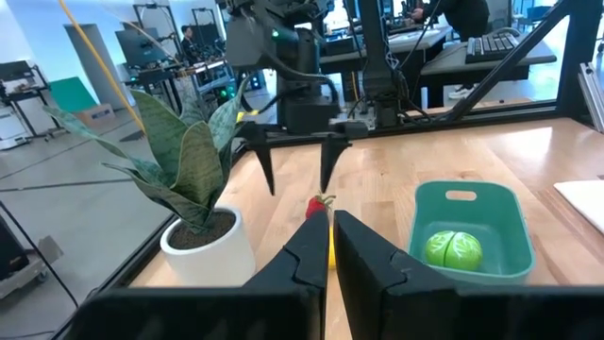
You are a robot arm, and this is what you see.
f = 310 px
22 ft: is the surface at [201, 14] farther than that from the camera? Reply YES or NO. NO
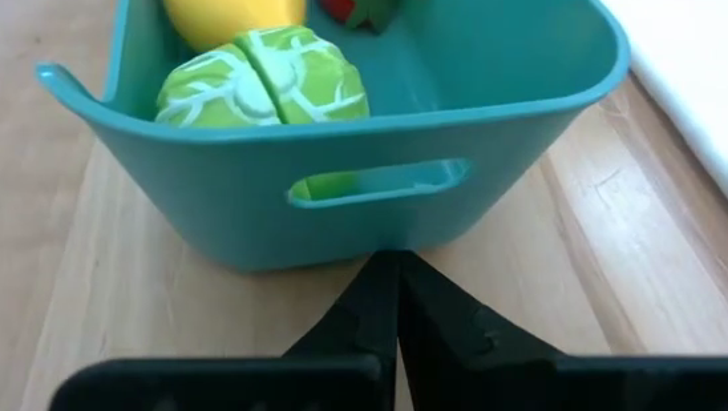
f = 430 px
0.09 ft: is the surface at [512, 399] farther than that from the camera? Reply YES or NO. YES
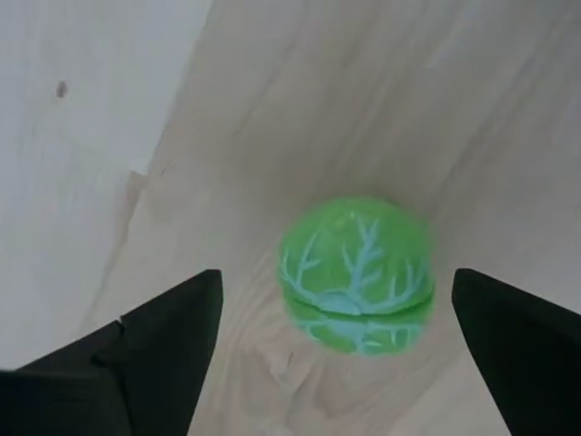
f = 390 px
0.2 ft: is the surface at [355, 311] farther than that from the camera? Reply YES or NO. YES
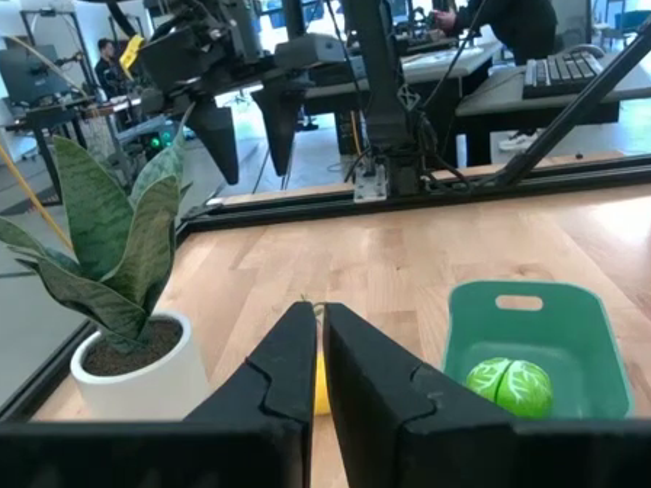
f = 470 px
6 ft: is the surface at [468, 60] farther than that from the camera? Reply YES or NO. NO
